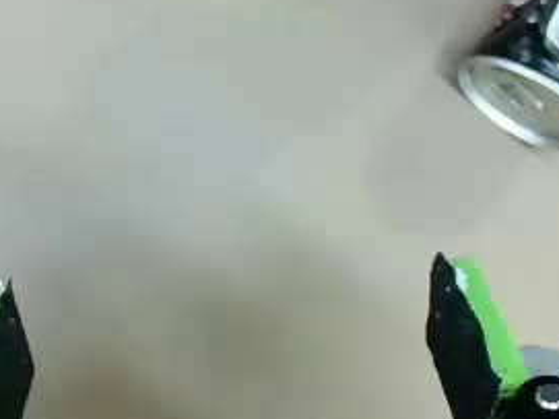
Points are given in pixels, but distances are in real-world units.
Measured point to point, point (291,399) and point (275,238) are 0.058 meters apart.
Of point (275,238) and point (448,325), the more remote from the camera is point (275,238).
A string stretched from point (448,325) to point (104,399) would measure 0.149 meters.
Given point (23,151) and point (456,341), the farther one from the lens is point (23,151).
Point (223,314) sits 0.257 meters from the camera.
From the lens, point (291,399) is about 0.263 meters away.
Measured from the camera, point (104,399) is 0.248 meters away.
